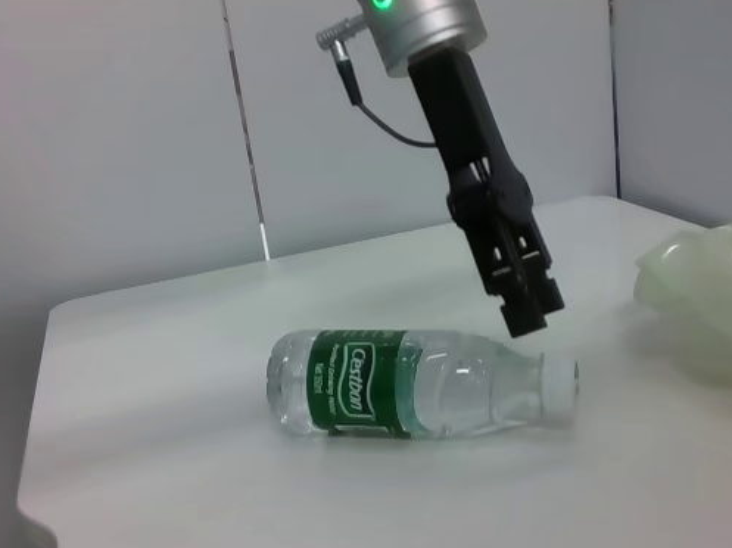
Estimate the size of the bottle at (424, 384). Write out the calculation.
Real size ≈ 18.0 cm
Endpoints: (267, 384), (576, 384)
Size in pixels = 576 - 267 = 309 px
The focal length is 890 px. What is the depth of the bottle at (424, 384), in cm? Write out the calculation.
Distance from the camera = focal length · real size / size in pixels = 890 · 18.0 / 309 = 51.8 cm
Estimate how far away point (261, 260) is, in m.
0.938
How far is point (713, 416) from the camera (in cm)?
50.2
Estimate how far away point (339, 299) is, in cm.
77.2
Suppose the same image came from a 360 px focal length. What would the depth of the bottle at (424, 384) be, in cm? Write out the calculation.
Distance from the camera = focal length · real size / size in pixels = 360 · 18.0 / 309 = 21.0 cm
